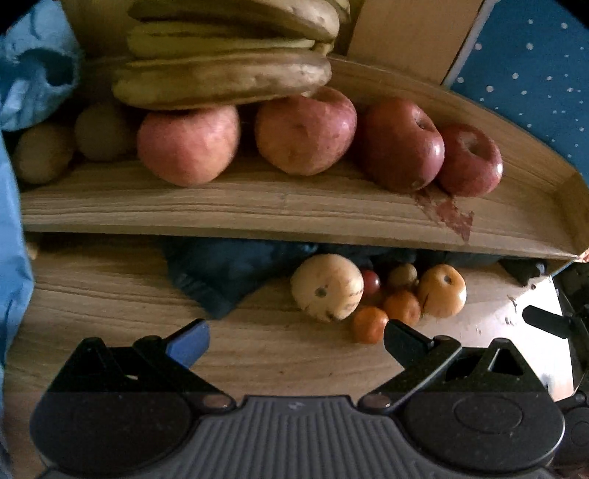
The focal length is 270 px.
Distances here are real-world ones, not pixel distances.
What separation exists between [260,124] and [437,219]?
5.81 inches

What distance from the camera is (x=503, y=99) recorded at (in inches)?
6.88

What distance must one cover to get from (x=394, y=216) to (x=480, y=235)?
0.090 metres

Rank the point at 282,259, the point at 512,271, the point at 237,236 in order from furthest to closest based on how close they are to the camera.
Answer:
the point at 512,271 → the point at 282,259 → the point at 237,236

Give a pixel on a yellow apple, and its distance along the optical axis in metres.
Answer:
(442, 290), 0.200 metres

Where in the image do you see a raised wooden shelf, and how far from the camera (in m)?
[258, 210], 0.166 m

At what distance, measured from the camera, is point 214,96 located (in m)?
0.106

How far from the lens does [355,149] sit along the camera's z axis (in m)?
0.184

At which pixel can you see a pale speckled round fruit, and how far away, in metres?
(327, 287), 0.179 metres

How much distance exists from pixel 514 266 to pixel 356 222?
25.3cm

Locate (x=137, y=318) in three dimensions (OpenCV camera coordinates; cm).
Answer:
(-12.3, 4.9, 18.1)

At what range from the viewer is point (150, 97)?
0.341ft

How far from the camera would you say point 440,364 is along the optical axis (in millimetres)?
70

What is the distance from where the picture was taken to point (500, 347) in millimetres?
72

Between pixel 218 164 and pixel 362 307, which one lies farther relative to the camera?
pixel 362 307

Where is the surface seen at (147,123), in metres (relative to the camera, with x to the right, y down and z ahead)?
(-0.082, -0.072, 0.121)

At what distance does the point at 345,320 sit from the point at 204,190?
0.144m

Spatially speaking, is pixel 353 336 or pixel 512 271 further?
pixel 512 271

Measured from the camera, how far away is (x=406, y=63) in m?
0.165

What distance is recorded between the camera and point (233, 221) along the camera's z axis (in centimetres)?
16.0
